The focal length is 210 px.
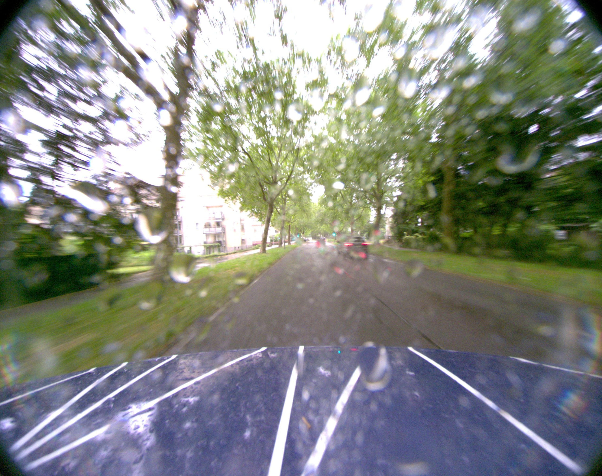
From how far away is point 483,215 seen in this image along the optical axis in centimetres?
1331

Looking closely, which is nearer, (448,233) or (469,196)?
(448,233)

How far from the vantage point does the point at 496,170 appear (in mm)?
12613

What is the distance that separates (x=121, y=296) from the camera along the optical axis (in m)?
6.76

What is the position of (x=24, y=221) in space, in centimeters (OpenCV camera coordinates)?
(-1457, -98, 1109)

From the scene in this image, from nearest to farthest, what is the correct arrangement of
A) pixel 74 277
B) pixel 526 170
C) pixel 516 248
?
pixel 74 277, pixel 526 170, pixel 516 248

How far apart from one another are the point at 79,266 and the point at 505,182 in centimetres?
2586

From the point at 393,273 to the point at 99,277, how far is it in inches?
572

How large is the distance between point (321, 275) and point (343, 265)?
332 cm

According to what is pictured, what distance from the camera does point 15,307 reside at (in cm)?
746

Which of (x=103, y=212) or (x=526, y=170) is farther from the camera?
(x=526, y=170)

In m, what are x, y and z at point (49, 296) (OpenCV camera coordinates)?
(-10.50, 2.33, 8.78)

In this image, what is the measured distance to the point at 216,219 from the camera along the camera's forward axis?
135 feet

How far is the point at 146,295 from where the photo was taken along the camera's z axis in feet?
20.1

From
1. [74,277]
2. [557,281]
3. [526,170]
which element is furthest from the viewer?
[526,170]

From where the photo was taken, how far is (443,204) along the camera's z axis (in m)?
15.1

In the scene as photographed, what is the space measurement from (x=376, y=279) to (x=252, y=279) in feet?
15.8

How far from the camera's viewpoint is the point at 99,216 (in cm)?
1217

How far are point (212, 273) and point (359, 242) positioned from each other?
8.93 metres

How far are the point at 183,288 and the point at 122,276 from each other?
861 cm

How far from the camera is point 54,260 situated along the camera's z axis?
9.09m

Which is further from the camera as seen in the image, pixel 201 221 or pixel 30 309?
pixel 201 221

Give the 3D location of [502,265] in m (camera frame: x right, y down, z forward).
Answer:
(8.37, 1.04, 8.84)
